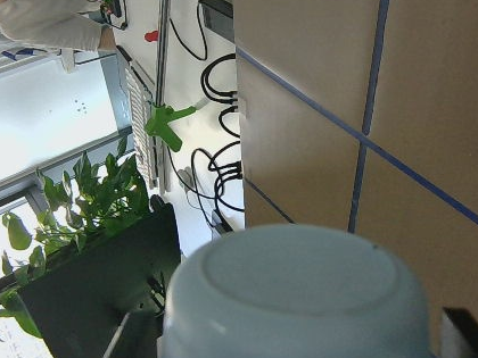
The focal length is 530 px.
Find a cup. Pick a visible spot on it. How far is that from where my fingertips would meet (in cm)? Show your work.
Where the fingertips would meet: at (293, 327), depth: about 16.0 cm
Cup: at (297, 331), depth: about 10.2 cm
Ahead = object depth - fingertip depth = 10.2 - 16.0 = -5.8 cm
Right of the fingertips: about -0.4 cm
Down from the fingertips: about -2.0 cm
Straight-line distance = sqrt(ahead^2 + right^2 + down^2) = sqrt((-5.8)^2 + (-0.4)^2 + (-2.0)^2) = 6.1 cm
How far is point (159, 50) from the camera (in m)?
0.931
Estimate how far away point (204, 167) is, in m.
1.182
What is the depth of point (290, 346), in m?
0.100
